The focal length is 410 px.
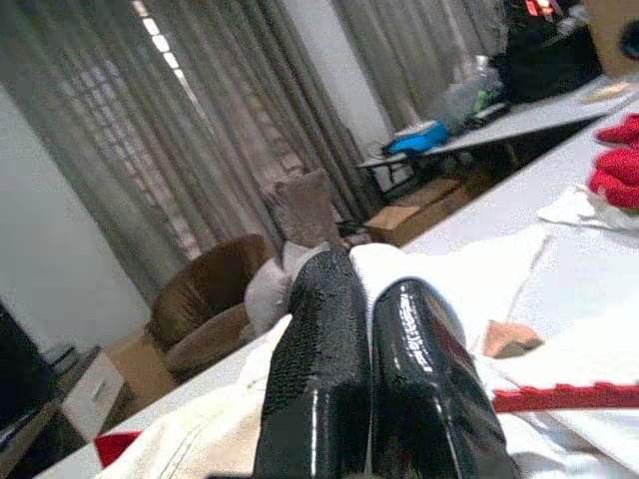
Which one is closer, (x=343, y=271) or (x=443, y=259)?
(x=343, y=271)

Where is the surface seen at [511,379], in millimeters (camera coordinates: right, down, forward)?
(149, 110, 317)

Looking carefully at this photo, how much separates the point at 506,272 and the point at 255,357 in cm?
36.5

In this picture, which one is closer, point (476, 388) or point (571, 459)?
point (476, 388)

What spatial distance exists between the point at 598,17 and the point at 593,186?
854 millimetres

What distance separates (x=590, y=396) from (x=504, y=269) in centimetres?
43.0

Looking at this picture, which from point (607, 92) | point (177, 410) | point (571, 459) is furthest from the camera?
point (607, 92)

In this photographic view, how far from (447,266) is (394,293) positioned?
58.9cm

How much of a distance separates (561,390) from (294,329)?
0.414 feet

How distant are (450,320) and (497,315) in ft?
1.433

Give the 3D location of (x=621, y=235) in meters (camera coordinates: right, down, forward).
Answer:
(0.365, -0.007, 0.490)

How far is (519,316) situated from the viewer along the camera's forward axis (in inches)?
17.77

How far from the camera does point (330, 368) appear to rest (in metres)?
0.061

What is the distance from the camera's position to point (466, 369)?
2.49 inches

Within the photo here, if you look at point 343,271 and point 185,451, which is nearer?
point 343,271

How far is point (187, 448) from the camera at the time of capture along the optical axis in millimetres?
311

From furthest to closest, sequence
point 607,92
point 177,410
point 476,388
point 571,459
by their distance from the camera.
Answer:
point 607,92 → point 177,410 → point 571,459 → point 476,388

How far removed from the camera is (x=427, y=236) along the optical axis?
82.6 cm

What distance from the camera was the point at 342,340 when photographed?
65mm

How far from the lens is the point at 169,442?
1.034 ft

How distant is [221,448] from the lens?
1.038 feet

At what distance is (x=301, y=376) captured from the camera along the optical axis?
6.1 cm

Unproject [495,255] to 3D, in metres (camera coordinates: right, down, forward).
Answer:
(0.251, 0.023, 0.587)
